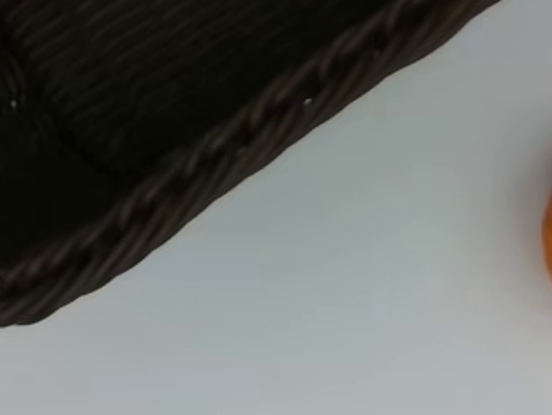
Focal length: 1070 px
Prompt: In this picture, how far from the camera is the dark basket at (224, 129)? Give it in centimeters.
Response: Close to 26.4 cm.

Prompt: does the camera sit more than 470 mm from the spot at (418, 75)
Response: No

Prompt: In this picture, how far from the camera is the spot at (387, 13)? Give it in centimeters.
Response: I'd say 25.7 cm.

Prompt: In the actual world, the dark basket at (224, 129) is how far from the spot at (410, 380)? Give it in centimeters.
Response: It comes to 13.9 cm.

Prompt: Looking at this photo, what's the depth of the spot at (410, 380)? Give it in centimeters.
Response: It's roughly 36.5 cm from the lens.

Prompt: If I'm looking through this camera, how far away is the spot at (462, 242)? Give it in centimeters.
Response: I'd say 35.9 cm.

